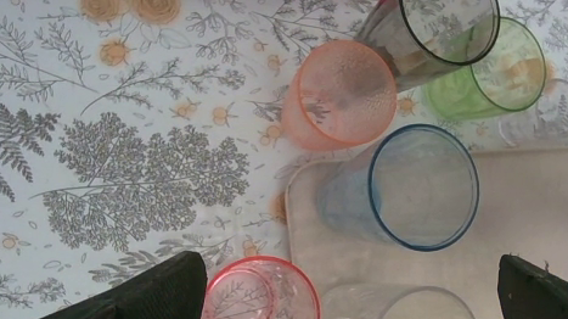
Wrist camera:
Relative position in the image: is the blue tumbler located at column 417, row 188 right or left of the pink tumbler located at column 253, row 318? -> right
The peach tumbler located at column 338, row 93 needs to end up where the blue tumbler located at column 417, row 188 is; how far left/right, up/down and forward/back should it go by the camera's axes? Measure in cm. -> right 6.4, down 8.6, back 4.0
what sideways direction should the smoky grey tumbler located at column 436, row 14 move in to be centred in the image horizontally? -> left
